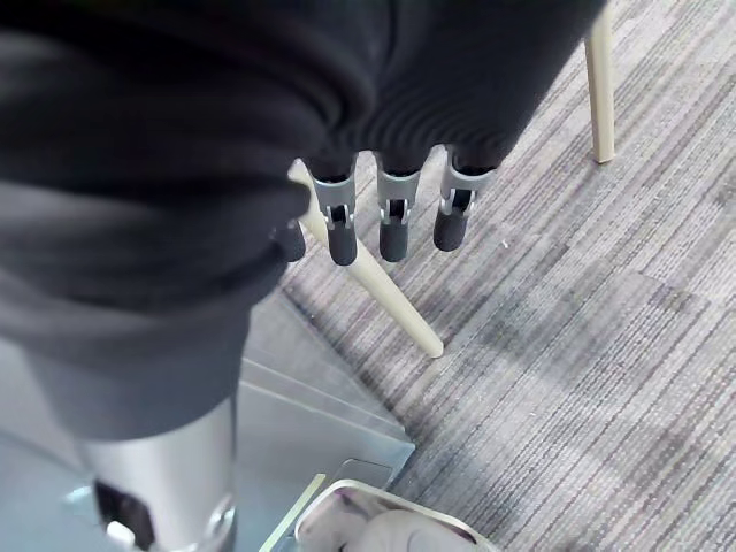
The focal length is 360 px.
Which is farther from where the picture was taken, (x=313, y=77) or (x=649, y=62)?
(x=649, y=62)

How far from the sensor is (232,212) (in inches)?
2.10

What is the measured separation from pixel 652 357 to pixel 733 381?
6.3 cm

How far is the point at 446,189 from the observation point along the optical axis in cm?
13.8

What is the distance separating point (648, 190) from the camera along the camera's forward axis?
0.455 metres

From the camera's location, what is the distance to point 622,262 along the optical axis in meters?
0.431

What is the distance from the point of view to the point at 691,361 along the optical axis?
0.355 metres

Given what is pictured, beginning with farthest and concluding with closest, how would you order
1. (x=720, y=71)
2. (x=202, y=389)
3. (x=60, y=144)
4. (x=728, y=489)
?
(x=720, y=71), (x=728, y=489), (x=202, y=389), (x=60, y=144)

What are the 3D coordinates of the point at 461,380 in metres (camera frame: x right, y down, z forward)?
(0.141, 0.110, 0.461)

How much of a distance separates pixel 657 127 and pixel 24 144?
668 millimetres

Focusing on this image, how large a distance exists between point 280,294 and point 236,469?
18.89 inches

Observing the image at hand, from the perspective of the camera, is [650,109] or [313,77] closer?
[313,77]

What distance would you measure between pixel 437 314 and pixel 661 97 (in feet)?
1.433

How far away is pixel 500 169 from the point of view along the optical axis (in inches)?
23.50

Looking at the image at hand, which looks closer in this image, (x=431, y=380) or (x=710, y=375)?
(x=710, y=375)

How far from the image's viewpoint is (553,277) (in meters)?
0.464

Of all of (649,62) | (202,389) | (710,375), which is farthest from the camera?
(649,62)

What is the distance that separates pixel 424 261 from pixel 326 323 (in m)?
0.201

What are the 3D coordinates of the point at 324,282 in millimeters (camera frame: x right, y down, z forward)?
(-50, -22, 696)

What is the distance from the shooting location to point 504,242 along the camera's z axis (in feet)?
1.724

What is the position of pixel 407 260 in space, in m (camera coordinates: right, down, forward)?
(0.096, -0.055, 0.607)

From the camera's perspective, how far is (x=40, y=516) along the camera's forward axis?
211mm
